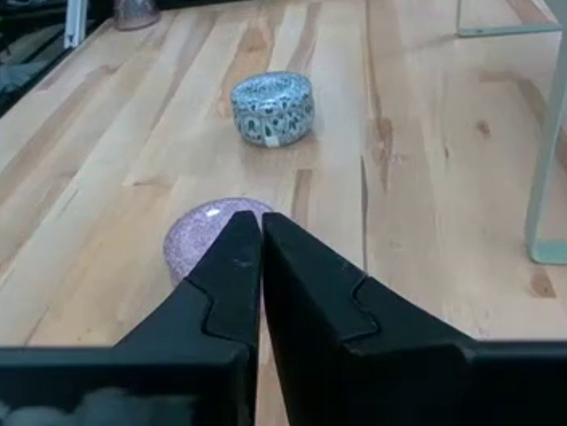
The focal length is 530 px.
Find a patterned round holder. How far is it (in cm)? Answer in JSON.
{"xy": [273, 100], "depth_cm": 37.3}
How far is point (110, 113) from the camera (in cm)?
49.7
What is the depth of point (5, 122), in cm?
52.6
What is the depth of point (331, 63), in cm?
49.7
